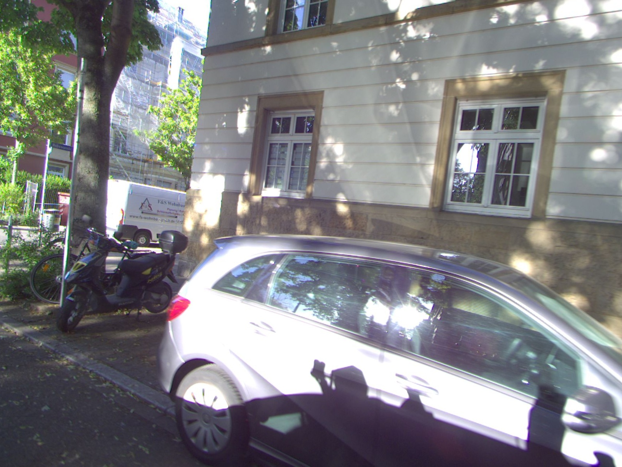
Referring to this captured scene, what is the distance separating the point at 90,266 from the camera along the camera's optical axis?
4.73 metres

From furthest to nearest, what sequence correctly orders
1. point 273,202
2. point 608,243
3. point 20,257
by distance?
point 273,202 → point 20,257 → point 608,243

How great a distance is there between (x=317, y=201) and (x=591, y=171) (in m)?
4.15

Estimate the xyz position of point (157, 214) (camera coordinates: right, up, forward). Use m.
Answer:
(-6.24, 0.75, 15.56)

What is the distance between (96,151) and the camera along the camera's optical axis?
605 cm

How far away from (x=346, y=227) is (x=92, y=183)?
4192 mm

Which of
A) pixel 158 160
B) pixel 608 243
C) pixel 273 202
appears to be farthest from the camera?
pixel 158 160

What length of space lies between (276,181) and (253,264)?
5.59m

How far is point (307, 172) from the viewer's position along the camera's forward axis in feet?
25.4

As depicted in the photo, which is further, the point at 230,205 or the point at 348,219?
the point at 230,205

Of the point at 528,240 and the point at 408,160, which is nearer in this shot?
the point at 528,240

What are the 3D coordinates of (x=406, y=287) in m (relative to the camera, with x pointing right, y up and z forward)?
(0.52, -0.29, 2.09)

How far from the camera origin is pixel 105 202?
20.5 ft

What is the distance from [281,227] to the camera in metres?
7.54

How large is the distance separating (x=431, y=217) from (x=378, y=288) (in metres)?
4.22

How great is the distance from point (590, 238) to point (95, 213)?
23.4 ft

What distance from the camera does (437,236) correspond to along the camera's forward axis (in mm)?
6009

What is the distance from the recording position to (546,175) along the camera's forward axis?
5315mm

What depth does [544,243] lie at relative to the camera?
207 inches

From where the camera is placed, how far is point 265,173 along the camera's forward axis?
8.17m

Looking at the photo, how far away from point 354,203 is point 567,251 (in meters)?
3.21

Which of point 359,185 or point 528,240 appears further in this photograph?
point 359,185

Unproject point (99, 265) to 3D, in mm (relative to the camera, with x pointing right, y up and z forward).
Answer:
(-2623, -387, 4746)
